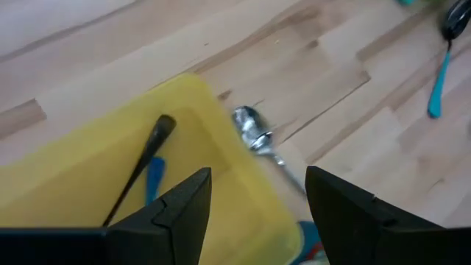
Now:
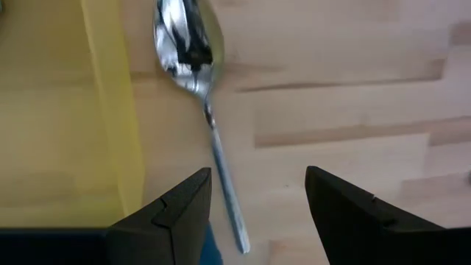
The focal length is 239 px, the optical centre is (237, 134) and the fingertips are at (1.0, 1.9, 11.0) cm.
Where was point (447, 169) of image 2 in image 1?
[413, 117]
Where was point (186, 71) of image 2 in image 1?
[260, 143]
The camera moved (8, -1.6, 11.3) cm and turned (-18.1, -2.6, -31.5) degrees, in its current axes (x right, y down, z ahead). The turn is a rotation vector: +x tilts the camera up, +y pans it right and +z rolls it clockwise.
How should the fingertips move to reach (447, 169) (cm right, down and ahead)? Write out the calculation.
Same point in image 1: (413, 117)
Lens distortion: small
Corrected for the turn = (413, 117) rotated by (18.1, 2.6, 31.5) degrees = (434, 145)
Disparity in y = 145 - 169 = -24 px
Pixels from centre = 145 - 134 = 11 px
Depth = (focal length * move down - pixels from centre * move ahead) / disparity = (239 * (-1.6) - 11 * 11.3) / (-24) = (-382.4 - 124.3) / (-24) = -506.7 / (-24) = 21.1 cm
Right of the camera ~ 18.7 cm
Down from the camera ~ 3.1 cm
Offset = (right, down, depth) - fingertips = (18.7, 3.1, 21.1) - (1.0, 1.9, 11.0) = (17.7, 1.2, 10.1) cm
Would the fingertips close on that exact spot? no
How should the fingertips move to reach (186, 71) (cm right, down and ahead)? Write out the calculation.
Same point in image 1: (260, 143)
Lens distortion: small
Corrected for the turn = (260, 143) rotated by (18.1, 2.6, 31.5) degrees = (284, 84)
Disparity in x = 284 - 186 = 98 px
Pixels from centre = 284 - 237 = 47 px
Depth = (focal length * move right - pixels from centre * move ahead) / disparity = (239 * 8 - 47 * 11.3) / 98 = (1912 - 531.1) / 98 = 1380.9 / 98 = 14.1 cm
Right of the camera = (x - centre x) * depth / focal length = (186 - 237) * 14.1 / 239 = -3.0 cm
Down from the camera = (y - centre y) * depth / focal length = (71 - 134) * 14.1 / 239 = -3.7 cm
Offset = (right, down, depth) - fingertips = (-3.0, -3.7, 14.1) - (1.0, 1.9, 11.0) = (-4.0, -5.6, 3.1) cm
Would the fingertips close on that exact spot? no
